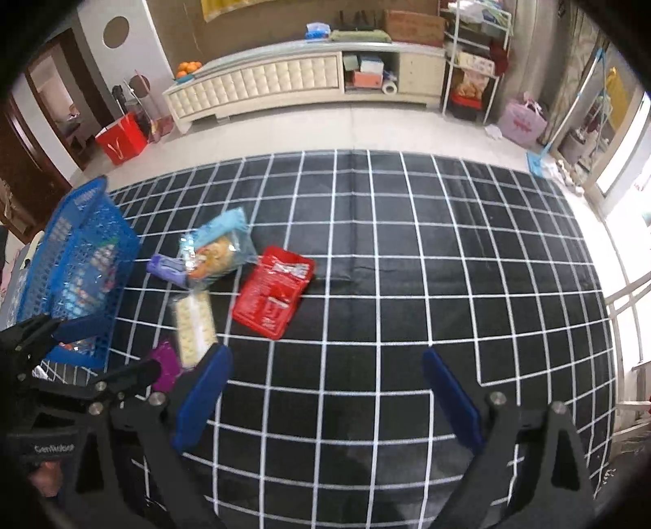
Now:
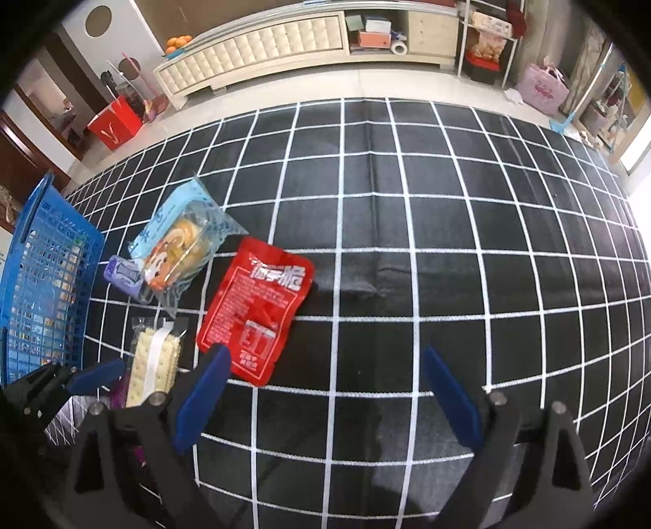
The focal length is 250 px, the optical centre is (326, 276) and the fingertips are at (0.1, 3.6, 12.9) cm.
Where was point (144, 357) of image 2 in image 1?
[185, 324]
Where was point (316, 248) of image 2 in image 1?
[315, 254]
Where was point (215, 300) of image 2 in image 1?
[246, 285]
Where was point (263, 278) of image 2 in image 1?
[281, 270]
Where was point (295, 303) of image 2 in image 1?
[302, 286]
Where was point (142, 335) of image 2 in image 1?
[180, 309]
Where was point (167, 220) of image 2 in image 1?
[214, 234]
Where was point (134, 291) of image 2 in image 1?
[179, 278]
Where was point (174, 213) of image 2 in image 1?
[221, 230]
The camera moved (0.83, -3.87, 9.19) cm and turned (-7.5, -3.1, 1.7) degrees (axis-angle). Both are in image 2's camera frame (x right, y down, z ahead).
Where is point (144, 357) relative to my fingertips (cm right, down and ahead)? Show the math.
Same point in image 1: (185, 324)
Lens distortion: too large to triangulate
Depth ~ 14.6 cm
Right of the camera ~ -13.9 cm
Down from the camera ~ 6.2 cm
From the fingertips = (right, down, depth) - fingertips = (-13.9, 6.2, 14.6) - (0.1, 3.6, 12.9) = (-14.0, 2.6, 1.7) cm
Between the fingers? no
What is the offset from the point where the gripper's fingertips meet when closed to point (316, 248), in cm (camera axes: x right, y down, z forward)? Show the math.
Same point in image 1: (315, 254)
Lens distortion: small
With the camera's turn undone = (315, 254) rotated by (7.5, 3.1, -1.7) degrees = (327, 221)
Parallax in y = 221 - 248 = -27 px
Pixels from centre = 221 - 276 = -55 px
Depth = (focal length * move down - pixels from centre * move ahead) / parallax = (250 * (-3.87) - (-55) * 9.19) / (-27) = (-967.5 - (-505.45)) / (-27) = -462.05 / (-27) = 17.1 cm
Right of the camera = (x - centre x) * depth / focal length = (316 - 326) * 17.1 / 250 = -0.7 cm
Down from the camera = (y - centre y) * depth / focal length = (248 - 276) * 17.1 / 250 = -1.9 cm
From the fingertips = (right, down, depth) - fingertips = (-0.7, -1.9, 17.1) - (0.1, 3.6, 12.9) = (-0.8, -5.5, 4.2) cm
Between the fingers? no
